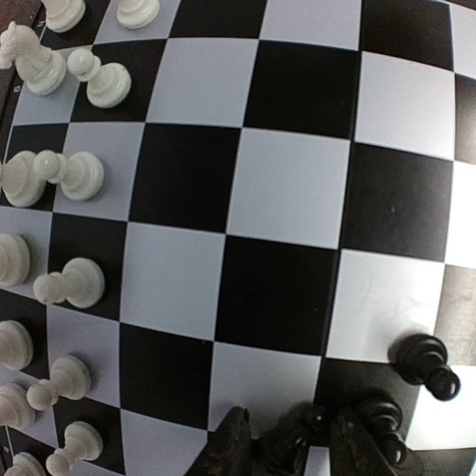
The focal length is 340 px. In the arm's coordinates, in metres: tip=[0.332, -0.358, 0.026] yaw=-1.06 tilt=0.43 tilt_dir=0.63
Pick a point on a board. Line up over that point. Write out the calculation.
Board: pixel (333, 182)
Spot straight below the gripper: (292, 423)
Offset right in the picture ≈ 0.011 m
Offset up in the picture ≈ 0.072 m
Picture right, in the arm's axes = (cos(yaw), sin(yaw)) = (cos(-1.06), sin(-1.06)) = (0.489, -0.872)
Picture up, in the arm's axes = (-sin(yaw), cos(yaw)) = (0.872, 0.489)
Move = offset right × picture right + offset up × picture up = 0.011 × (0.489, -0.872) + 0.072 × (0.872, 0.489) = (0.068, 0.026) m
Target = tip + move = (0.332, -0.358) + (0.068, 0.026) = (0.400, -0.332) m
Distance to move = √(0.068² + 0.026²) = 0.073 m
Lined up before the move (within 0.02 m)? 0.073 ≥ 0.02, so no
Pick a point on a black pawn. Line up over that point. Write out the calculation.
Black pawn: pixel (422, 353)
Spot straight below the gripper: (292, 423)
Offset right in the picture ≈ 0.037 m
Offset up in the picture ≈ 0.024 m
Picture right, in the arm's axes = (cos(yaw), sin(yaw)) = (cos(-1.06), sin(-1.06)) = (0.489, -0.872)
Picture up, in the arm's axes = (-sin(yaw), cos(yaw)) = (0.872, 0.489)
Move = offset right × picture right + offset up × picture up = 0.037 × (0.489, -0.872) + 0.024 × (0.872, 0.489) = (0.039, -0.021) m
Target = tip + move = (0.332, -0.358) + (0.039, -0.021) = (0.371, -0.379) m
Distance to move = √(0.039² + (-0.021)²) = 0.044 m
Lined up before the move (within 0.02 m)? 0.044 ≥ 0.02, so no
